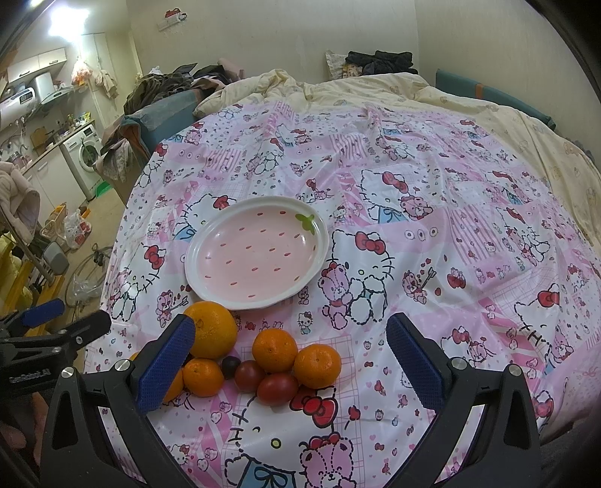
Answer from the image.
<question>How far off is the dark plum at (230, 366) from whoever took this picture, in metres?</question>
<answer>approx. 0.206 metres</answer>
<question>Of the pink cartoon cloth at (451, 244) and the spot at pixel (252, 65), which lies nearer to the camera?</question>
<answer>the pink cartoon cloth at (451, 244)</answer>
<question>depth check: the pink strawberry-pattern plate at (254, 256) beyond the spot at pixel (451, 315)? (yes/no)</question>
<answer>yes</answer>
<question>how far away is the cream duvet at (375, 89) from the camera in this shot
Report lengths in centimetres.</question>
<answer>approx. 96.6 centimetres</answer>
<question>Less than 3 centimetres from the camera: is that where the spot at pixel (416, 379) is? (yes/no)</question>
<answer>no</answer>
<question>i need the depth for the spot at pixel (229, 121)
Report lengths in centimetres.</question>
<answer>approx. 62.4 centimetres</answer>
